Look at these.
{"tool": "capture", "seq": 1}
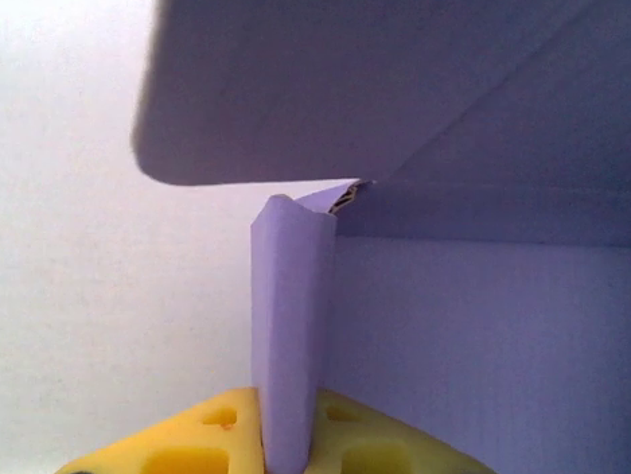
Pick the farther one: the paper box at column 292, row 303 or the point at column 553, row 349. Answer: The point at column 553, row 349.
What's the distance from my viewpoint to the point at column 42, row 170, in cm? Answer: Its depth is about 13.2cm.
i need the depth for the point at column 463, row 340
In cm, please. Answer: 14.8cm, roughly.
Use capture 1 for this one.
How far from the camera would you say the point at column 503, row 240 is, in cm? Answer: About 15.1cm.
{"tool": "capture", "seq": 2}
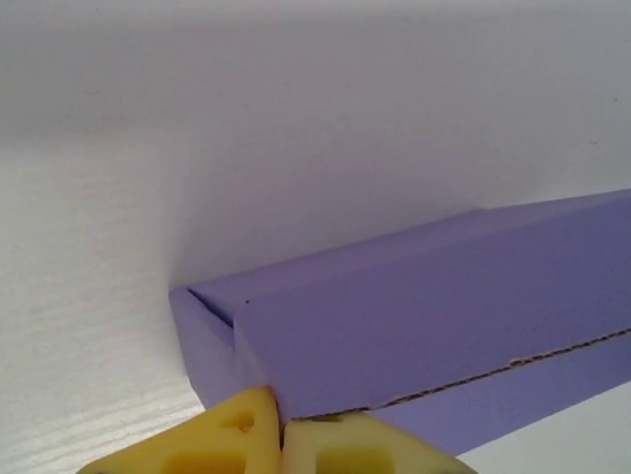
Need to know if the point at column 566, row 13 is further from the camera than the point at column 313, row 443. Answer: Yes.
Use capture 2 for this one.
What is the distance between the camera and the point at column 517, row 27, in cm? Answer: Somewhere near 25.7cm.
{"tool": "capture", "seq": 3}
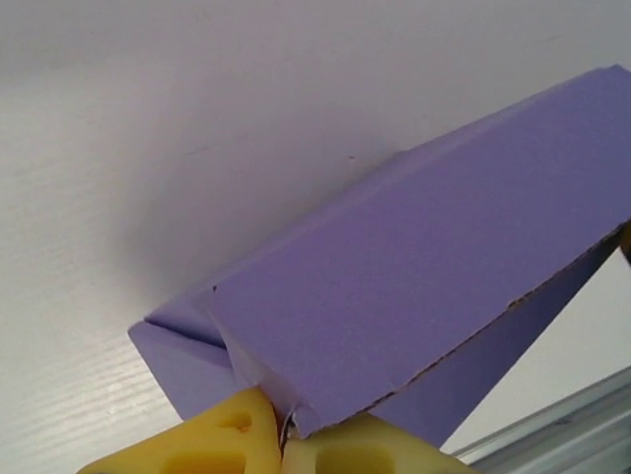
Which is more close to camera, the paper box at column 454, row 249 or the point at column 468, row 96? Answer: The paper box at column 454, row 249 is closest.
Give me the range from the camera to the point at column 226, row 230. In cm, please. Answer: It's about 22.9cm away.
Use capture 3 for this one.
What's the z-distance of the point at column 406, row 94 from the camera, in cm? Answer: It's about 25.0cm away.
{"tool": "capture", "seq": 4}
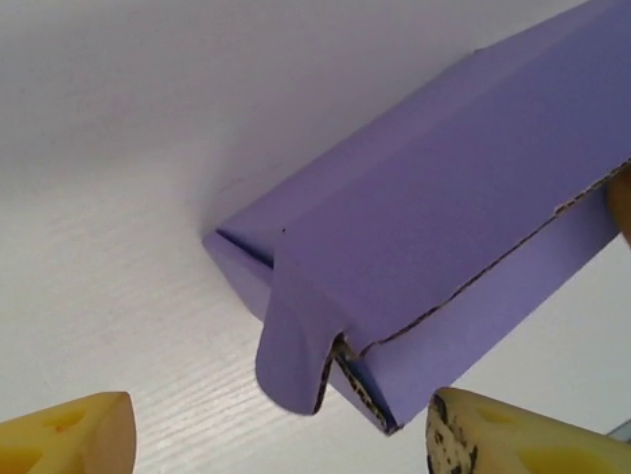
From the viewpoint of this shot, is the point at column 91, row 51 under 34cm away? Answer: Yes.
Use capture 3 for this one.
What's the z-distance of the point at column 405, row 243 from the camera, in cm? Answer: The depth is 9.9cm.
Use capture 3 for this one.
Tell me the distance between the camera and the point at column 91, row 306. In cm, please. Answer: It's roughly 21.3cm from the lens.
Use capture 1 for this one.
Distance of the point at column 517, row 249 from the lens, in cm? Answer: Its depth is about 15.4cm.
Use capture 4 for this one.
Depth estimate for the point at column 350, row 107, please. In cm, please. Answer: That's 22.7cm.
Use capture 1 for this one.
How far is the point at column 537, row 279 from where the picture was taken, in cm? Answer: Somewhere near 15.5cm.
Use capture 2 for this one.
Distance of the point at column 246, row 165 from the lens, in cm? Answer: 21.1cm, roughly.
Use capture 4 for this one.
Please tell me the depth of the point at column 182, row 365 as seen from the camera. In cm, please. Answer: Somewhere near 21.0cm.
